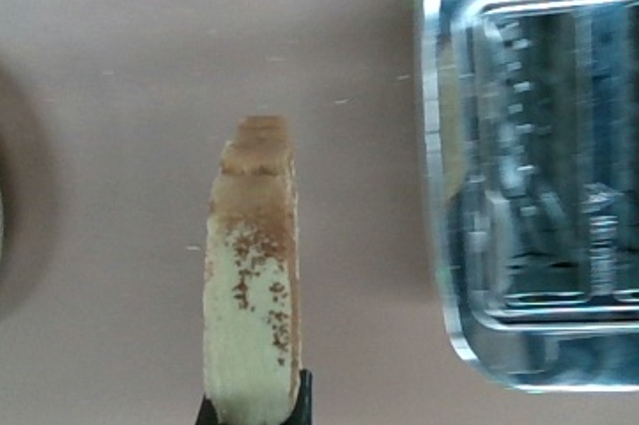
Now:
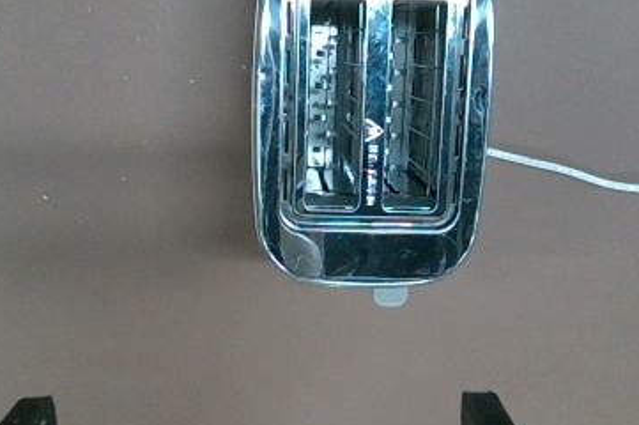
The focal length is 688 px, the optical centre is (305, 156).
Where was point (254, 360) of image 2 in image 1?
[446, 410]
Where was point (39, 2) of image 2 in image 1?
[155, 31]
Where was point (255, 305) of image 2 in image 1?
[443, 351]
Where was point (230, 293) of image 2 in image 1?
[412, 339]
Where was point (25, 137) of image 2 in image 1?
[162, 183]
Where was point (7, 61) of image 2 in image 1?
[131, 102]
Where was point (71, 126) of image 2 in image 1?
[210, 167]
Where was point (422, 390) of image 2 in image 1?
out of view
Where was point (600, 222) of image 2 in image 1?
out of view
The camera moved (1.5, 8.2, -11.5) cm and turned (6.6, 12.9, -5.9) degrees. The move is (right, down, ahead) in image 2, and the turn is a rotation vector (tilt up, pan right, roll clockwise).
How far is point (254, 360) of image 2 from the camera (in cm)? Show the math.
Match in image 1: (446, 410)
Lens distortion: small
Without the rotation = (446, 410) rotated by (-6.6, -12.9, 5.9) degrees = (261, 505)
Shift in y = 505 − 360 = 145 px
Pixels from centre = 505 − 156 = 349 px
Depth = (focal length × move down − pixels from centre × move ahead) ÷ shift = (688 × 8.2 − 349 × (-11.5)) ÷ 145 = (5641.6 − (-4013.5)) ÷ 145 = 9655.1 ÷ 145 = 66.6 cm
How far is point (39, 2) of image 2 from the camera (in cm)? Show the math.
Match in image 1: (155, 31)
Lens distortion: small
Without the rotation = (155, 31) rotated by (-6.6, -12.9, 5.9) degrees = (-4, 81)
Shift in y = 81 − 2 = 79 px
Pixels from centre = 81 − 156 = -75 px
Depth = (focal length × move down − pixels from centre × move ahead) ÷ shift = (688 × 8.2 − (-75) × (-11.5)) ÷ 79 = (5641.6 − 862.5) ÷ 79 = 4779.1 ÷ 79 = 60.5 cm
